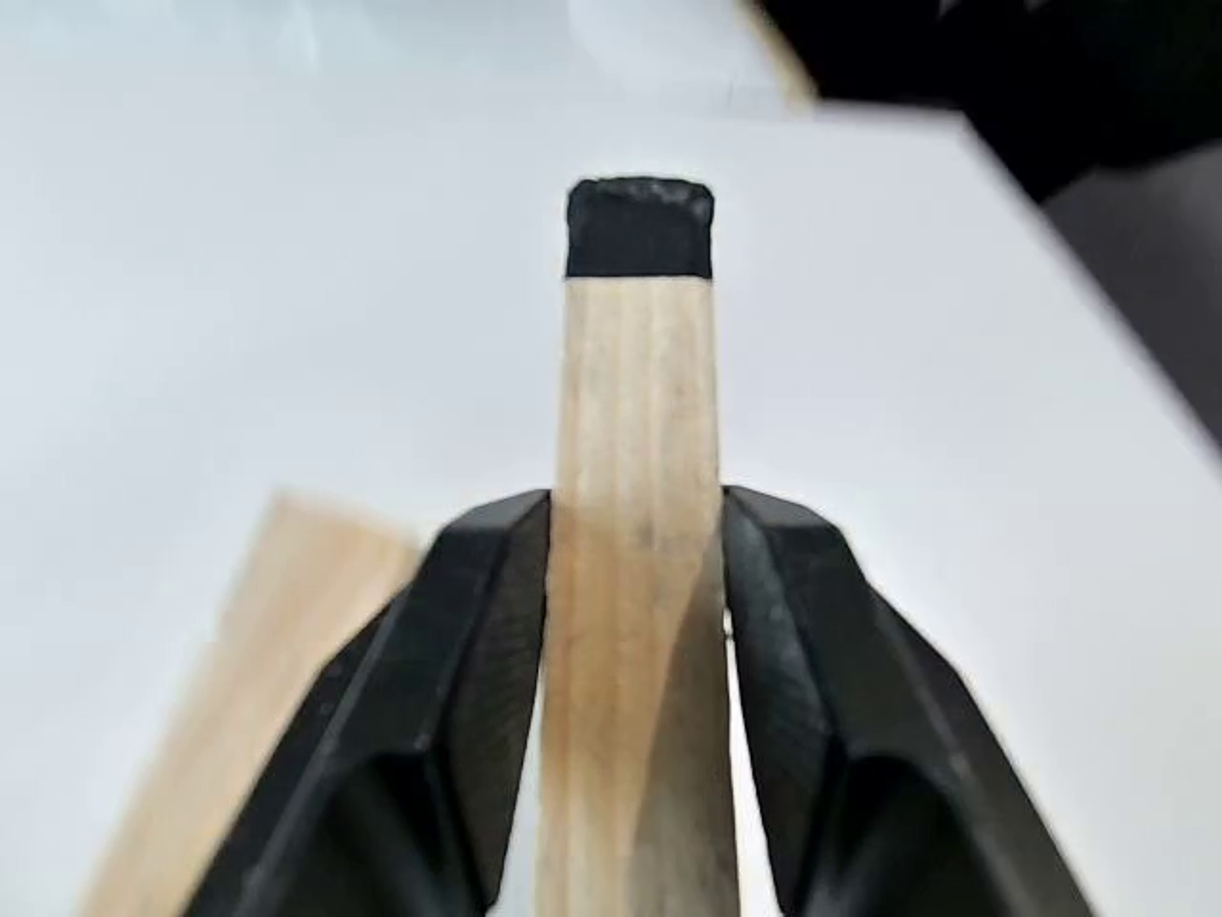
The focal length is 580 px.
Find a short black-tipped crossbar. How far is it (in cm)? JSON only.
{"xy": [640, 383], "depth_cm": 10.4}
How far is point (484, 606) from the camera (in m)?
0.064
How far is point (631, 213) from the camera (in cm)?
11.5
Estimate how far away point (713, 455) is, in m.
0.100
